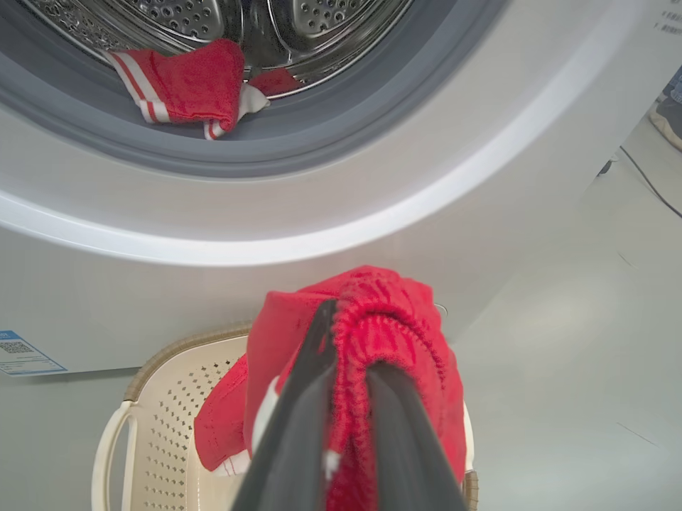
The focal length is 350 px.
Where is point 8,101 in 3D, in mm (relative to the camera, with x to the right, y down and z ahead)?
(-164, -76, 166)

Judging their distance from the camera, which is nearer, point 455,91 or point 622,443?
point 455,91

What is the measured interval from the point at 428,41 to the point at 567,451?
0.56 meters

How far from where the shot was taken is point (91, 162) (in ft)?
0.66

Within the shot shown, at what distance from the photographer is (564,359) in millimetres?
565

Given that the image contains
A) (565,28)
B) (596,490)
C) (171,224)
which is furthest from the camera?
(596,490)

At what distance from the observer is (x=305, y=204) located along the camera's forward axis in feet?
0.82

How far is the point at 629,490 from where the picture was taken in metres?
0.45

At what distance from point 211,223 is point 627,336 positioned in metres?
0.78

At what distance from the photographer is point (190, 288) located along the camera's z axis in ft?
0.96

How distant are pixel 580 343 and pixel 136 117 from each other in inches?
28.25

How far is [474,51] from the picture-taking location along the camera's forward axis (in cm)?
18.8

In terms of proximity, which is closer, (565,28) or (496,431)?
(565,28)

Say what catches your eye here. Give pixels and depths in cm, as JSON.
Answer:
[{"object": "basket", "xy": [152, 397], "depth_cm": 30.2}]

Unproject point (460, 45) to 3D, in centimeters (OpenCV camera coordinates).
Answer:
(6.4, -11.2, 18.5)

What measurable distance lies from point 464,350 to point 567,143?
36.3 centimetres

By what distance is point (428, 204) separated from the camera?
0.872 ft

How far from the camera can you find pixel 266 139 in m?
0.21
